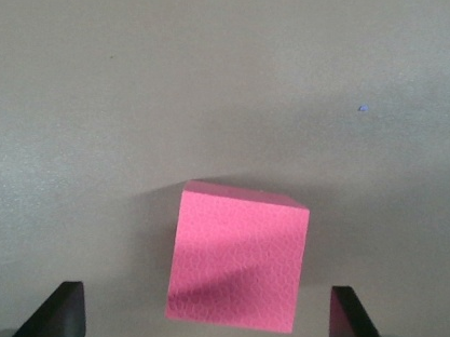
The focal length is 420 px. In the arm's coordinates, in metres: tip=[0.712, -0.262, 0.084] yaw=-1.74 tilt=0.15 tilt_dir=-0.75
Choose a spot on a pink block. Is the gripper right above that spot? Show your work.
Pink block: at (239, 237)
Spot straight below the gripper: (207, 288)
Offset right in the image ≈ 0.016 m
Offset up in the image ≈ 0.022 m
Image right, in the arm's axes = (cos(yaw), sin(yaw)) = (cos(-1.74), sin(-1.74)) = (-0.168, -0.986)
Image up, in the arm's axes = (-sin(yaw), cos(yaw)) = (0.986, -0.168)
Move = offset right * image right + offset up * image up = 0.016 * (-0.168, -0.986) + 0.022 * (0.986, -0.168) = (0.019, -0.019) m
Goal = tip + move = (0.712, -0.262) + (0.019, -0.019) = (0.731, -0.281) m
Length of the move = sqrt(0.019^2 + (-0.019)^2) = 0.027 m
Lined up (within 0.02 m)? 0.027 >= 0.02, so no
